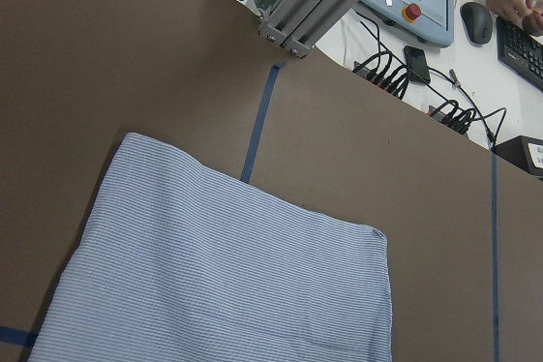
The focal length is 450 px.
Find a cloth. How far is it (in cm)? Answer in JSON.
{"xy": [205, 289], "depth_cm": 40.9}
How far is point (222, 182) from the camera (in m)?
0.46
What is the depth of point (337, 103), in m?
0.58
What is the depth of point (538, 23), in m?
1.10
